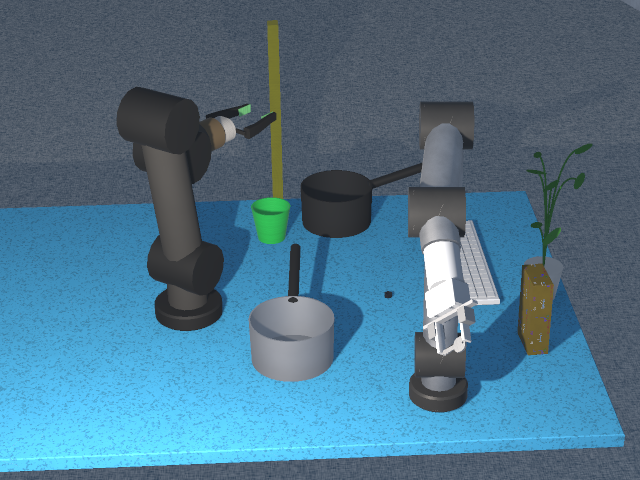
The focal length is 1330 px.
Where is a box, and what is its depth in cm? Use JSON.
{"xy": [535, 309], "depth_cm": 263.0}
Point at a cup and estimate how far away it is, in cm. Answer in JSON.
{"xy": [271, 219], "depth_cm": 305.1}
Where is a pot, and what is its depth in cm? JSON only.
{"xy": [341, 190], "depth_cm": 323.8}
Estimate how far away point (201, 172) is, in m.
2.70
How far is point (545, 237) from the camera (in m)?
2.81
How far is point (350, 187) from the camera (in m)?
3.23
